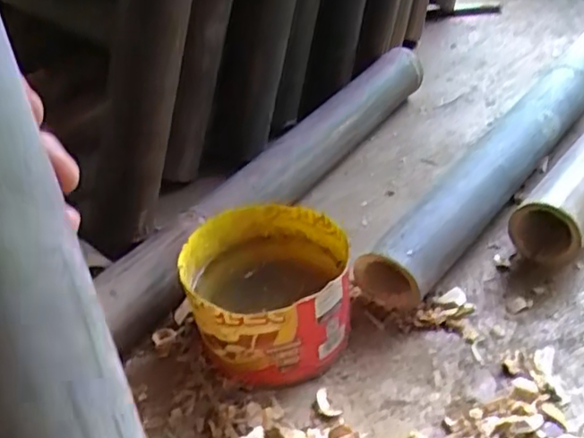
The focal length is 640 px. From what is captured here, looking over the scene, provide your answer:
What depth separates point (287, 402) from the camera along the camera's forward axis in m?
0.568

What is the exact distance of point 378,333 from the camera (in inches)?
24.15

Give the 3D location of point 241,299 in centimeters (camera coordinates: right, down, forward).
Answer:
(-4.9, 7.8, 62.3)

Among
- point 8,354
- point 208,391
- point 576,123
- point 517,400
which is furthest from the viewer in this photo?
point 576,123

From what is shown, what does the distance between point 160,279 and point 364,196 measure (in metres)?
0.265

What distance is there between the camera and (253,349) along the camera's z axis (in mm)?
550

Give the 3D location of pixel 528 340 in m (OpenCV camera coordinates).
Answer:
(0.213, 0.110, 0.579)

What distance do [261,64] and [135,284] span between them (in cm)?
28.5

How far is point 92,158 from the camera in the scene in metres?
0.856

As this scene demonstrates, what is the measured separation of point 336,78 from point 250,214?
0.294m

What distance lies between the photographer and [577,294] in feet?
1.988

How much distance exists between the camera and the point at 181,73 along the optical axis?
65.5 cm

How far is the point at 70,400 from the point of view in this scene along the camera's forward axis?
191 millimetres

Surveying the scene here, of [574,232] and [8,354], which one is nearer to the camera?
[8,354]

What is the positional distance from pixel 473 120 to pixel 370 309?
327 mm

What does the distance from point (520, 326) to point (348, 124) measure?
0.314 metres

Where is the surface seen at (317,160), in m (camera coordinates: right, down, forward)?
(0.029, -0.067, 0.734)

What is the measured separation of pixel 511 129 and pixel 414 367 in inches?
11.56

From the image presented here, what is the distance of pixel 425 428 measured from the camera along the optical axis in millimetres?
528

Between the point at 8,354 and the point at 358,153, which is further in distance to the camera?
the point at 358,153

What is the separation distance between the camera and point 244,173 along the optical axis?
0.708 metres

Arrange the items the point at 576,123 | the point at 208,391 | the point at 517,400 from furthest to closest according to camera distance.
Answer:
the point at 576,123 > the point at 208,391 > the point at 517,400
